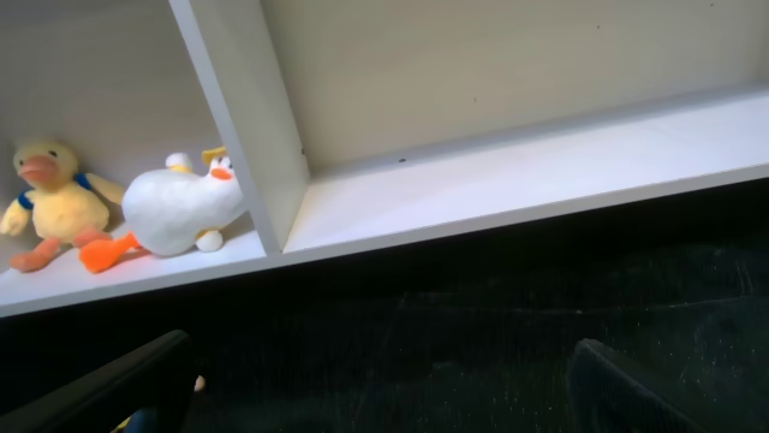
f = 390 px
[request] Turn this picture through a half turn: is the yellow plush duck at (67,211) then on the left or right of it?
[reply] right
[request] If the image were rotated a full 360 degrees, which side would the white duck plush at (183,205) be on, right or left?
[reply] left
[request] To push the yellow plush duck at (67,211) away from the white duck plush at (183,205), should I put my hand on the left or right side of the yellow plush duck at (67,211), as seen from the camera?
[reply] right
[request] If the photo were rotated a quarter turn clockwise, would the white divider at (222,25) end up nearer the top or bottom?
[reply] top
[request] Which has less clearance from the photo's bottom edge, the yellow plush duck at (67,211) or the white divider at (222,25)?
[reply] the yellow plush duck
